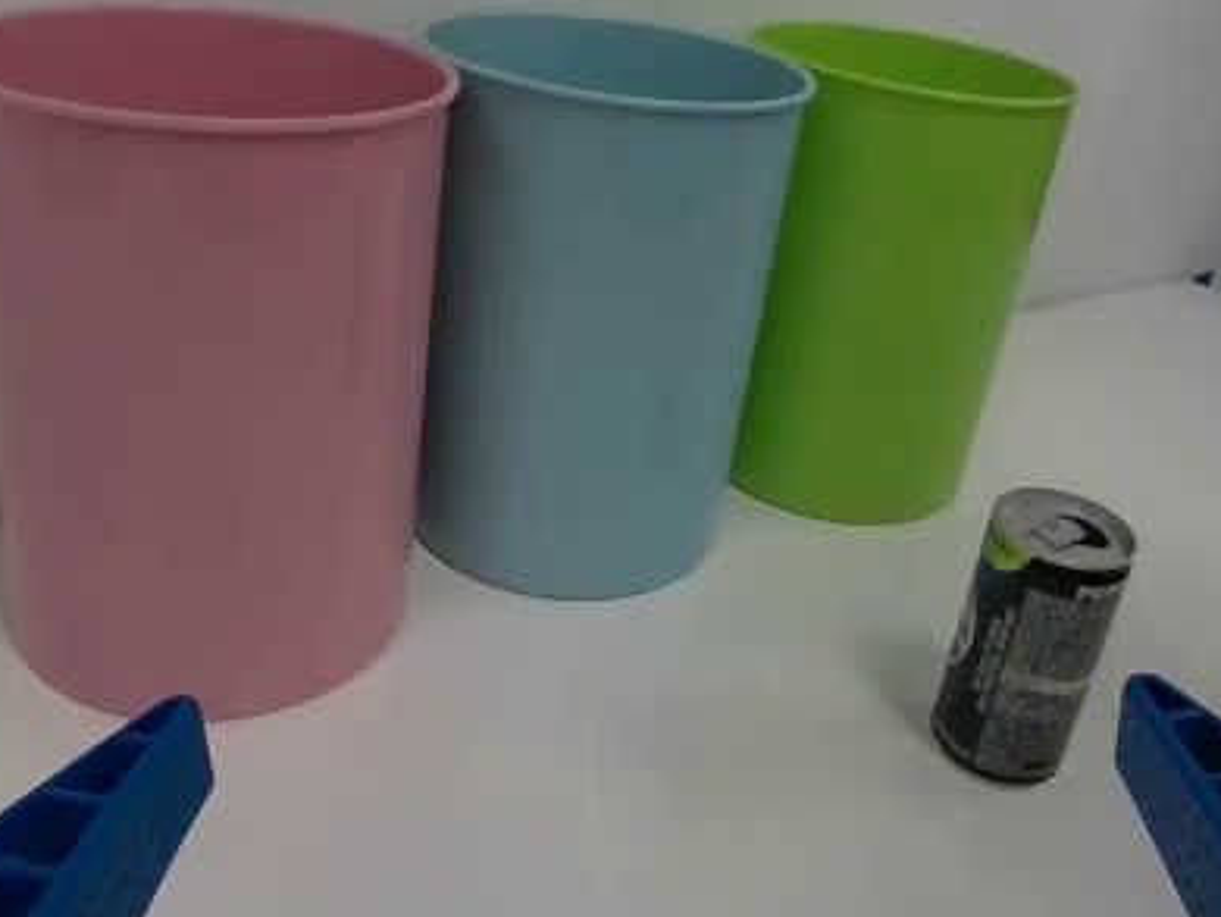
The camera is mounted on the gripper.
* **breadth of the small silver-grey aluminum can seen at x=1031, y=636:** 5 centimeters.
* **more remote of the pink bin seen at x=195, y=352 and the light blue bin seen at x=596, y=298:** The light blue bin.
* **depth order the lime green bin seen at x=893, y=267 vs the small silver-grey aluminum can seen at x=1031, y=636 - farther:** The lime green bin.
